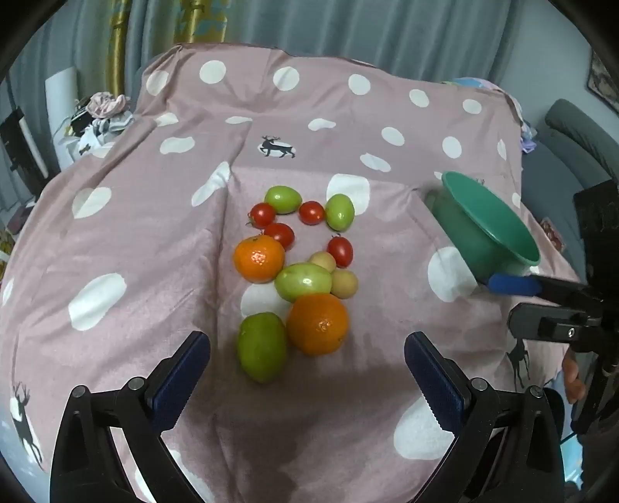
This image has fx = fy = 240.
Measure the width of the red tomato at (310,212) from the image. 30 millimeters
